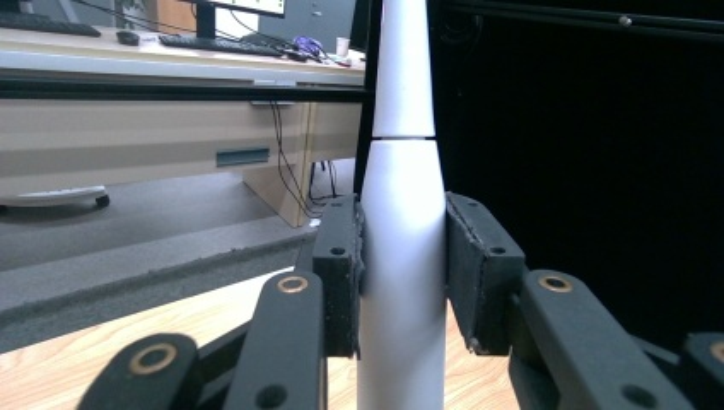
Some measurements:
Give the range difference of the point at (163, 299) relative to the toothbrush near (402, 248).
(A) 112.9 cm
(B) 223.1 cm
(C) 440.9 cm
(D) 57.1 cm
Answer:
A
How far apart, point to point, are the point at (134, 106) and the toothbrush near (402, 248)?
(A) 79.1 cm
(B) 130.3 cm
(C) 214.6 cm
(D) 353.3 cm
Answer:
B
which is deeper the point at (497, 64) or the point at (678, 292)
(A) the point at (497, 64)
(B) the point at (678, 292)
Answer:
A
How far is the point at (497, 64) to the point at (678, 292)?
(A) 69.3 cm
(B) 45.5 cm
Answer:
A
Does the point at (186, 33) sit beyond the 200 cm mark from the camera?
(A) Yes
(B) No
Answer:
B
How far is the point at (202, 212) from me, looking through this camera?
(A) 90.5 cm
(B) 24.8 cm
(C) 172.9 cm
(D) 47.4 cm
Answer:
C
